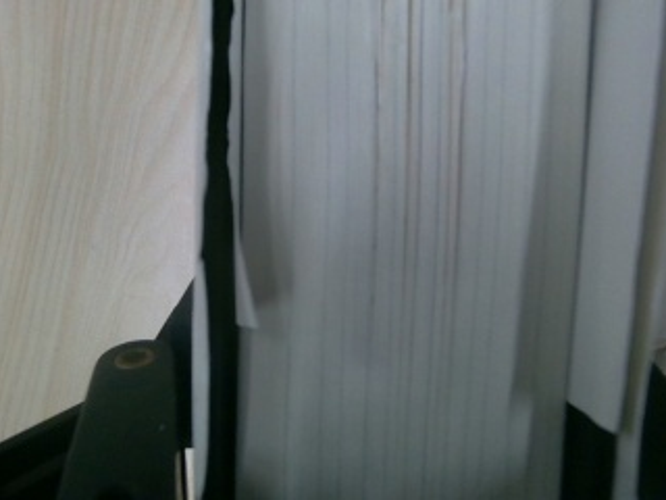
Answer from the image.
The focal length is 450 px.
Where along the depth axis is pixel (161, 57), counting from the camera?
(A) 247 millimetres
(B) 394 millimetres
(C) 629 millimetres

A

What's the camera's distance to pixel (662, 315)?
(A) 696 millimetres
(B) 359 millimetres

B

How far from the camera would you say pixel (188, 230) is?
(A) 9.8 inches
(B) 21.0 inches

A

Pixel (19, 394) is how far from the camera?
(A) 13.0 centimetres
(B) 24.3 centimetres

B

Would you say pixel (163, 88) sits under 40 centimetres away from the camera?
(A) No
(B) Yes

B

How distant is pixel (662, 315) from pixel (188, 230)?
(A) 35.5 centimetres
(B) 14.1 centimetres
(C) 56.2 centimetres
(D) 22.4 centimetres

A

